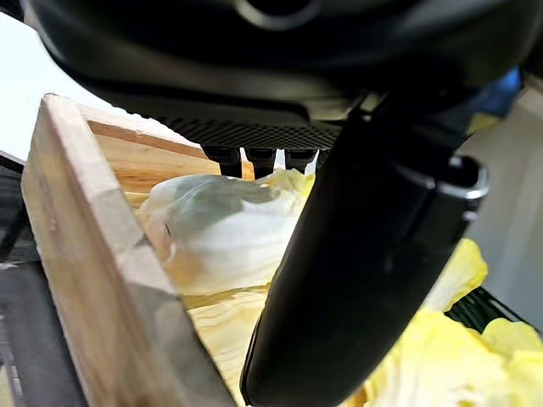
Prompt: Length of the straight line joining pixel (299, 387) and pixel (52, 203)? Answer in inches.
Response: about 5.5in

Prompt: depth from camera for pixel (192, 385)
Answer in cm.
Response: about 7.6cm

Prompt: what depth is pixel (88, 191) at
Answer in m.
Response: about 0.108m

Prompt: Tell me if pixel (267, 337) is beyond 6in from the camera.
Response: no

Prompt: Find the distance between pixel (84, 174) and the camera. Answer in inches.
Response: about 4.4in

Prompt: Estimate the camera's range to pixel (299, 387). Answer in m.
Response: about 0.065m

